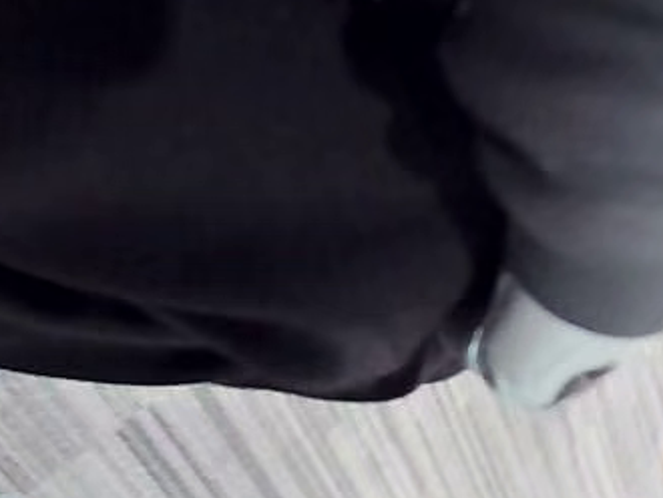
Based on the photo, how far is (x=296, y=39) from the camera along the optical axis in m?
0.093

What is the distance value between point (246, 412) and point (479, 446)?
523mm

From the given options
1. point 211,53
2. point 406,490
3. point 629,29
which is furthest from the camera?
point 406,490

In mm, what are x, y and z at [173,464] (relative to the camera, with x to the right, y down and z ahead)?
(-188, 260, 729)

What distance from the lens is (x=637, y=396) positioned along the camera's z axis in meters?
1.495

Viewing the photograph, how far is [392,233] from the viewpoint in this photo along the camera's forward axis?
98 mm

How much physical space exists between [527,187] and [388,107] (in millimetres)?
32

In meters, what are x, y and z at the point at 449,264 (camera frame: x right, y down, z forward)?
(0.019, 0.003, 0.098)

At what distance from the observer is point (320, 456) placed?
86.9cm

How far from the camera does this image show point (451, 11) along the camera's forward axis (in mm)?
70

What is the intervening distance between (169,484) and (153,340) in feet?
2.243

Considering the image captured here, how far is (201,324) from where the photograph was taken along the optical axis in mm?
108

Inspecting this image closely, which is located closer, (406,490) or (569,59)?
(569,59)

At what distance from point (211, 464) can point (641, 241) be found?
30.31 inches

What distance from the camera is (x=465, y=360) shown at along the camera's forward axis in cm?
11.0

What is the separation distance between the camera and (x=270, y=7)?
0.303 feet

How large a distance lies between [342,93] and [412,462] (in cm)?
98.1

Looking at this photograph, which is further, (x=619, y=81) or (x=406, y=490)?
(x=406, y=490)

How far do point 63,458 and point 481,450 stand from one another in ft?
2.449

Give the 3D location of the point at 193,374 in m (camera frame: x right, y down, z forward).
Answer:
(-0.029, 0.027, 0.129)

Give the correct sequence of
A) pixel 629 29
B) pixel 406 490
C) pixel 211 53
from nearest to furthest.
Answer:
pixel 629 29
pixel 211 53
pixel 406 490

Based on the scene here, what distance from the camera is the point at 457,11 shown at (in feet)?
0.216

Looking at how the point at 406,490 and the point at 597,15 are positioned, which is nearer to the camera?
the point at 597,15
